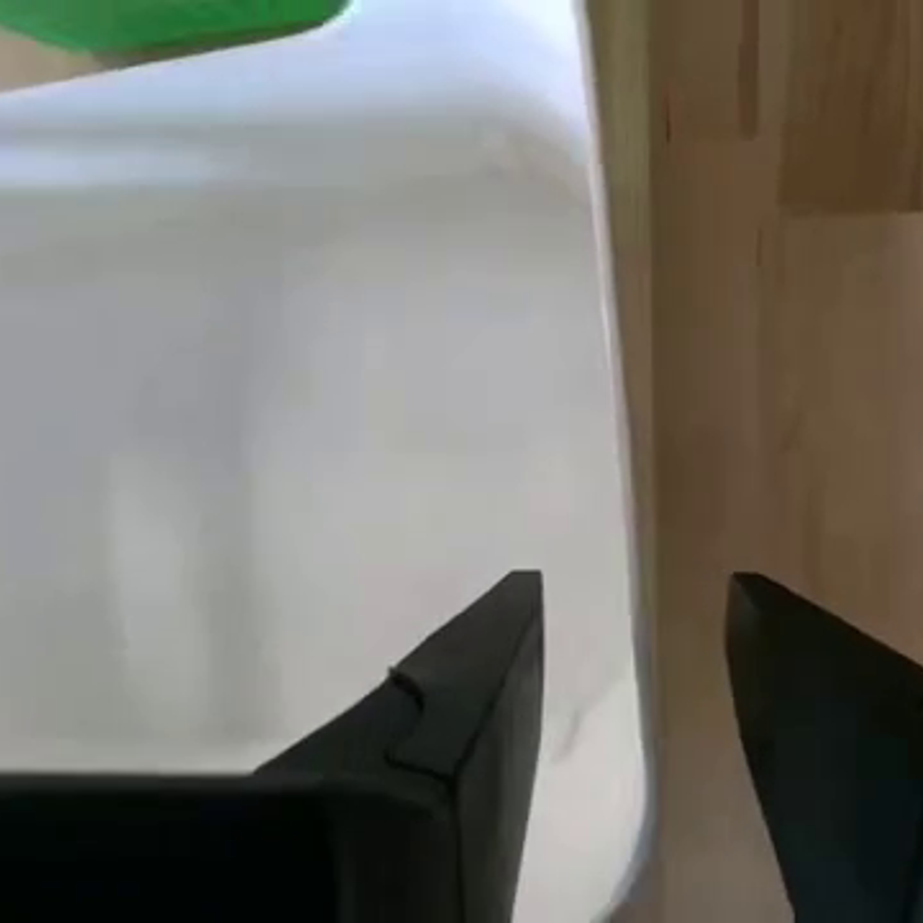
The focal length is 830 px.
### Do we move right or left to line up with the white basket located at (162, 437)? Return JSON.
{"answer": "left"}

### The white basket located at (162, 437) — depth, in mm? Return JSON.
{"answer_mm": 211}

